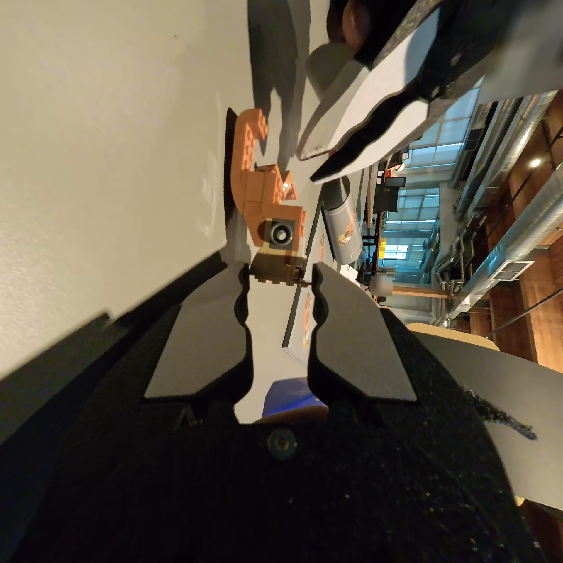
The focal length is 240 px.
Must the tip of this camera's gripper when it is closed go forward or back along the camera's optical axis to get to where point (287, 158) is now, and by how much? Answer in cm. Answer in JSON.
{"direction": "forward", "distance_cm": 6.4}

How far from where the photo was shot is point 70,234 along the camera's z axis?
7.0cm

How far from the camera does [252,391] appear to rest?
0.183 meters

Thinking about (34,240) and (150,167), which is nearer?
(34,240)

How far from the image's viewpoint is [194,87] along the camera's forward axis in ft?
0.356

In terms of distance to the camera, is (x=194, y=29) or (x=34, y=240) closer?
(x=34, y=240)

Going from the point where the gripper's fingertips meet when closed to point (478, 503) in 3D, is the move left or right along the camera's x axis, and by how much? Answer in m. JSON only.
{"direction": "right", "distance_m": 0.038}

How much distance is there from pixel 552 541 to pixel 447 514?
579.9 centimetres

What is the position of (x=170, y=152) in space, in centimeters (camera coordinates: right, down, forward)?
(-4.7, -5.4, 9.9)

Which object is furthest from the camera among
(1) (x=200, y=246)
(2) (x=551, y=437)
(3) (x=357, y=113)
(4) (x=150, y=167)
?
(2) (x=551, y=437)

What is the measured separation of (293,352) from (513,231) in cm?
475.1

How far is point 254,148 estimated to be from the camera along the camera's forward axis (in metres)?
0.158

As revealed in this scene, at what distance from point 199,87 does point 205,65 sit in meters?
0.013

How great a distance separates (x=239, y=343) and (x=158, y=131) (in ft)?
0.290

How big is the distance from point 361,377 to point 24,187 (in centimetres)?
10.3

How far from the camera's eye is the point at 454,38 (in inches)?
5.12

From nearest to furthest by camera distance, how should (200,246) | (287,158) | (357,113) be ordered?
(200,246), (357,113), (287,158)

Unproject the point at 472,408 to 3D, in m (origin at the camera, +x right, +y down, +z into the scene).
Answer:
(0.050, 0.033, 0.062)

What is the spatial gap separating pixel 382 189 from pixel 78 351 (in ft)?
12.541

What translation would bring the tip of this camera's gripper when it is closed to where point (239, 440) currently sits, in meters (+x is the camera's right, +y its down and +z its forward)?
(-0.009, 0.043, -0.094)

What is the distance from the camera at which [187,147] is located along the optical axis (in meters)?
0.107

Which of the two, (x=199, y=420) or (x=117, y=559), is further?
(x=199, y=420)

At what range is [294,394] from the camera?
0.277 meters

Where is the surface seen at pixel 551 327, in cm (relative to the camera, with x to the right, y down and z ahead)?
(409.2, 69.6, 358.1)

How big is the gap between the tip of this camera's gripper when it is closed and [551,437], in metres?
0.777

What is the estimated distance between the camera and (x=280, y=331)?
224mm

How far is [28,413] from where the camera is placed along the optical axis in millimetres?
64
